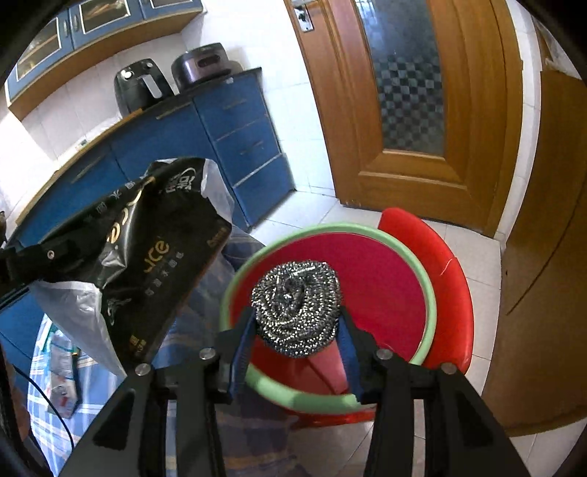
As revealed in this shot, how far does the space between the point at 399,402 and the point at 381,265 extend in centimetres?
27.3

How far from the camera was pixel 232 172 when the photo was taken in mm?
967

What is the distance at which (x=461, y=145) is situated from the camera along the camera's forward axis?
22.85 inches

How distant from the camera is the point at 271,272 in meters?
0.125

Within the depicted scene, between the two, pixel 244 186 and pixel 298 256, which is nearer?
pixel 298 256

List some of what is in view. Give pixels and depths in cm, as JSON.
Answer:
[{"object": "red chair", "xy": [451, 294], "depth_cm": 20.8}, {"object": "round steel-wool scourer", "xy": [297, 308], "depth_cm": 10.9}]

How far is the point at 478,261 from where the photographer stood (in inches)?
27.25

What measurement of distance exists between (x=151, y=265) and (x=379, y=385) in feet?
0.442

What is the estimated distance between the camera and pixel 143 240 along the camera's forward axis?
11.7 cm

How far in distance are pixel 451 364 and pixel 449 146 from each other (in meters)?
0.877

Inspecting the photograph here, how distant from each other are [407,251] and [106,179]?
2.810 ft

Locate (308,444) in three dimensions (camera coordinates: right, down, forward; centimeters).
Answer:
(4.1, 53.5, 46.5)

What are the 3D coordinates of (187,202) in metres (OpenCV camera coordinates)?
(-0.075, -0.037, 0.144)

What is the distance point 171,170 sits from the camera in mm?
138

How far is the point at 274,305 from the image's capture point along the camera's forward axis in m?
0.112

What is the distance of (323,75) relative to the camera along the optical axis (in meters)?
0.648

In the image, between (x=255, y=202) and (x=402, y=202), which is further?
(x=255, y=202)

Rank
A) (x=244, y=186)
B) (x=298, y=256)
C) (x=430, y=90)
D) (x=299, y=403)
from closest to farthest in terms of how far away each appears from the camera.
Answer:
(x=299, y=403)
(x=298, y=256)
(x=430, y=90)
(x=244, y=186)
